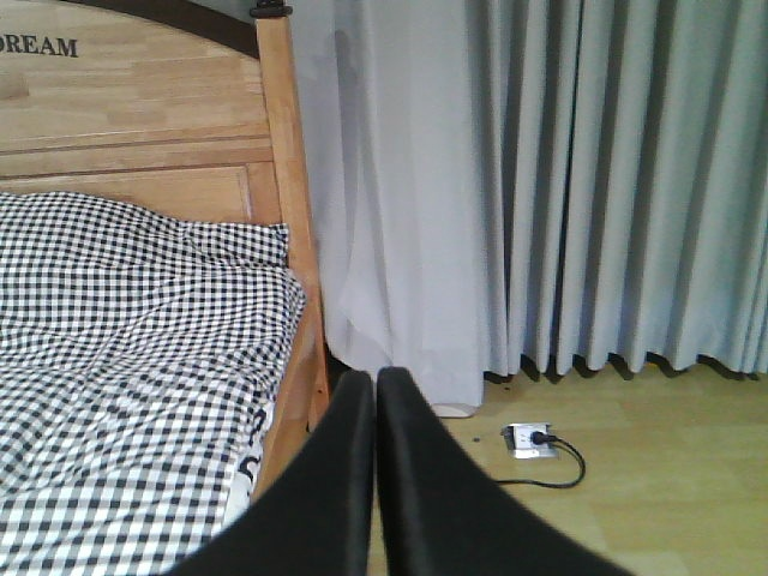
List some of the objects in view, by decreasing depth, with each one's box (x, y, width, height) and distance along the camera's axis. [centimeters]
white curtain: [293, 0, 475, 414], 150.7 cm
wooden bed: [0, 0, 329, 493], 128.4 cm
black white checkered bedsheet: [0, 192, 304, 383], 98.7 cm

